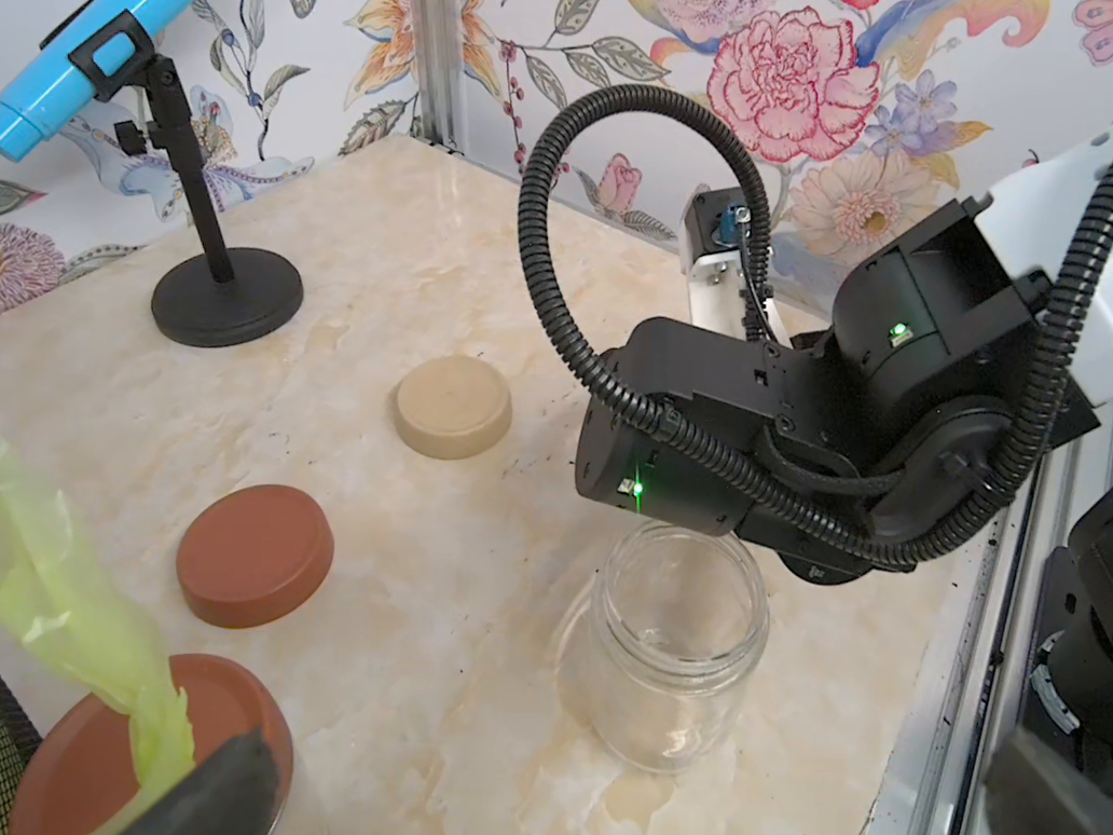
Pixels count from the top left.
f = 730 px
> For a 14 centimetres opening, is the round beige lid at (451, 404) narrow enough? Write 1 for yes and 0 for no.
1
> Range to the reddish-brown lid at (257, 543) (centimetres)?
42.7 centimetres
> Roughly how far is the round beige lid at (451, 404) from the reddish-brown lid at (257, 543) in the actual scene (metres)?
0.151 metres
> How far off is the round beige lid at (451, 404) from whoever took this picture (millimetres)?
525 millimetres
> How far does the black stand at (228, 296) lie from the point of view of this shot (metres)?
0.587 metres
